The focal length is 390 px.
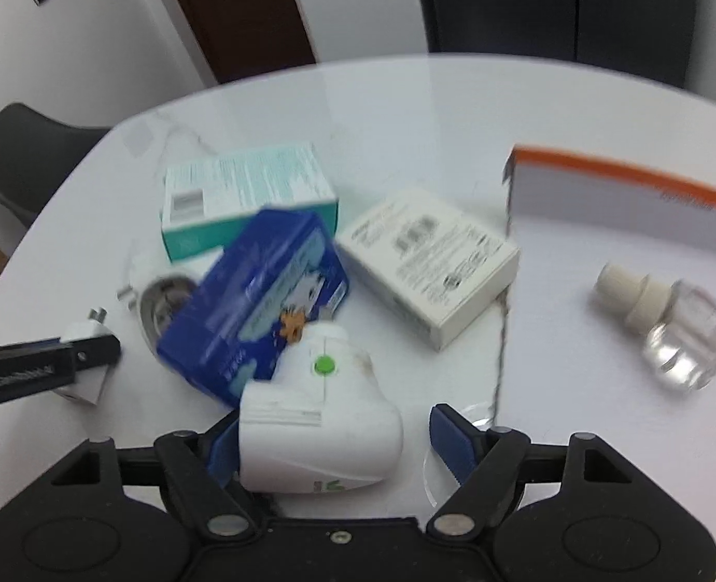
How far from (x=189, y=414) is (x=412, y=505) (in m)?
0.12

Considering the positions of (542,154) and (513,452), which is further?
(542,154)

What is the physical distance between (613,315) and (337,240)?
0.484 feet

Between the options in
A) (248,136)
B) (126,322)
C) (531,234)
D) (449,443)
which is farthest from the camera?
(248,136)

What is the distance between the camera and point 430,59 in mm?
361

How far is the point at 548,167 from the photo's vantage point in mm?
176

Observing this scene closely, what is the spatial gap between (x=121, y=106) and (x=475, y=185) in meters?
1.96

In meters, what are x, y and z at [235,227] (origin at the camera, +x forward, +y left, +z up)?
(0.197, 0.064, 0.034)

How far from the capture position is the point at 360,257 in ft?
0.62

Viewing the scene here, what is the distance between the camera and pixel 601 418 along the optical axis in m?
0.14

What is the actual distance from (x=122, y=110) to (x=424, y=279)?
1994mm

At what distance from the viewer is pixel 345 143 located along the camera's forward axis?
28.9 centimetres

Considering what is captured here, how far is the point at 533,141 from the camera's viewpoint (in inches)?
9.99

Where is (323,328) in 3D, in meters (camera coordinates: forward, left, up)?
(0.156, 0.014, -0.015)

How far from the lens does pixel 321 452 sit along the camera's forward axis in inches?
4.05

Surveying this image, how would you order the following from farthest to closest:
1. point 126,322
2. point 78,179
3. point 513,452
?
point 78,179, point 126,322, point 513,452

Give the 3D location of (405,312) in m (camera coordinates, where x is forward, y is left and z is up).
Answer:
(0.180, -0.022, -0.010)

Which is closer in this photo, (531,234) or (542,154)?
(542,154)

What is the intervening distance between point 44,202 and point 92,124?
0.70m

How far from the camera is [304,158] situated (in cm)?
23.5

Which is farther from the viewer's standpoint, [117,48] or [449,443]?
[117,48]

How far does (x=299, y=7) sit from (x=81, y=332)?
112.8 cm

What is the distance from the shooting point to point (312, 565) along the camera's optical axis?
1.77 inches
